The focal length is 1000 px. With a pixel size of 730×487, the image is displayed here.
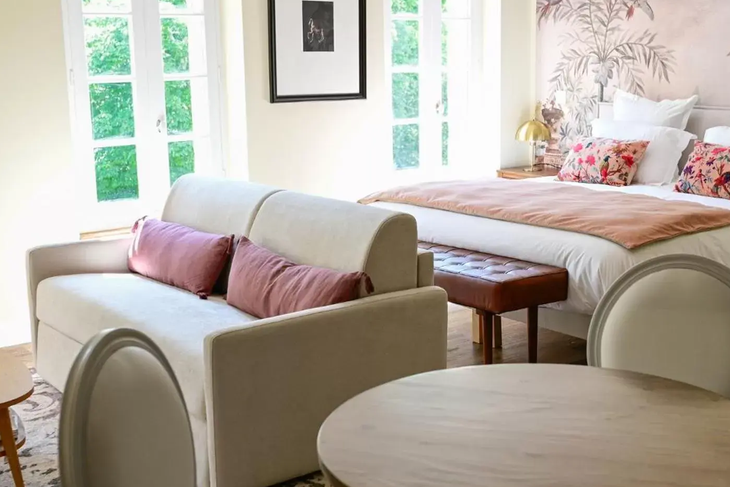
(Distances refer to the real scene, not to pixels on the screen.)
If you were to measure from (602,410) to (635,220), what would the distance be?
2.55m

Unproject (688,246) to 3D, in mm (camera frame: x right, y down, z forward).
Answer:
(1385, 14, 4198)

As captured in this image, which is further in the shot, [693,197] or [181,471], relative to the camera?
[693,197]

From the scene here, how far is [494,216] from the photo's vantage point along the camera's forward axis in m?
4.63

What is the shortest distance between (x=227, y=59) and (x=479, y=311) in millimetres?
2442

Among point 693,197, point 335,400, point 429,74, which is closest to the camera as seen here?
point 335,400

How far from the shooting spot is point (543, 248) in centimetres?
423

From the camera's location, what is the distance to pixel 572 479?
61.8 inches

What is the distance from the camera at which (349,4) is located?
6.01 metres

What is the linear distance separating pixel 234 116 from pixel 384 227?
264cm

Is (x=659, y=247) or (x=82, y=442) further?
(x=659, y=247)

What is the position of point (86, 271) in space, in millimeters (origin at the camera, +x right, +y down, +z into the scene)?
(-1198, 122, 4371)

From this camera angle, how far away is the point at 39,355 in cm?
428

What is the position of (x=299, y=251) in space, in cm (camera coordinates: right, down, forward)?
(-24, 3, 364)

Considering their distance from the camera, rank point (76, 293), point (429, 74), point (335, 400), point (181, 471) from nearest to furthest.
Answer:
1. point (181, 471)
2. point (335, 400)
3. point (76, 293)
4. point (429, 74)

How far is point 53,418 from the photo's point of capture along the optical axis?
3890mm

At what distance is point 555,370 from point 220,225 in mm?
2292

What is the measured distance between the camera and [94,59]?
17.4ft

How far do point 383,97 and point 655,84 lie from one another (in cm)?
170

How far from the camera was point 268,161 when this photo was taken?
5814mm

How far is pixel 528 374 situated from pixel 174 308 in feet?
6.20

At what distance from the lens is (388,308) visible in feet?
10.9

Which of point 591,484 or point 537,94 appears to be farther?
point 537,94
